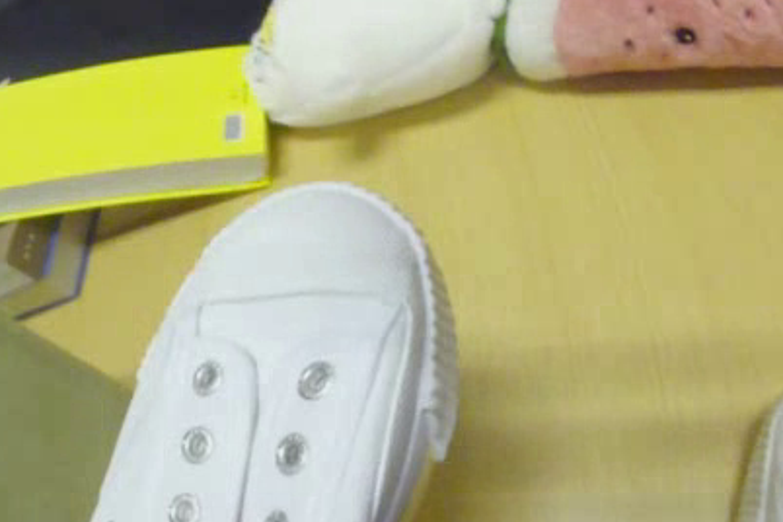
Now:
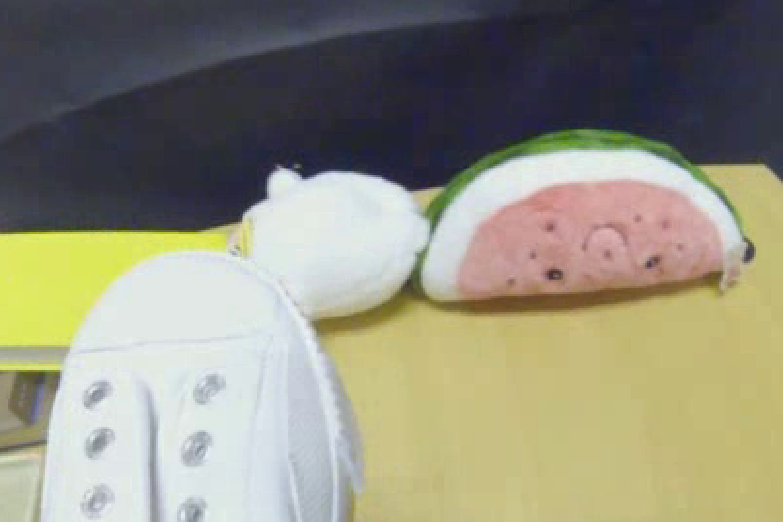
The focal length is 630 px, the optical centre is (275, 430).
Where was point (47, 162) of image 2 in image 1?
[62, 12]
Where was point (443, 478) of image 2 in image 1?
[567, 301]
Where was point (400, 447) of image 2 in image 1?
[505, 262]
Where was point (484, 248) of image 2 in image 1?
[581, 1]
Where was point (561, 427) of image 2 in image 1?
[727, 234]
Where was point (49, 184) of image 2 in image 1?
[70, 34]
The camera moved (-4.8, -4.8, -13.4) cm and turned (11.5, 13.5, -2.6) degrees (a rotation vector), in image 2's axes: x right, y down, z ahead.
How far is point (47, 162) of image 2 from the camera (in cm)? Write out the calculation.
Match in image 1: (62, 12)
Lens distortion: too large to triangulate
Depth: about 63.5 cm
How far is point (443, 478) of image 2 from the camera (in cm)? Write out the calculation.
Match in image 1: (567, 301)
Lens distortion: too large to triangulate
Depth: about 45.0 cm
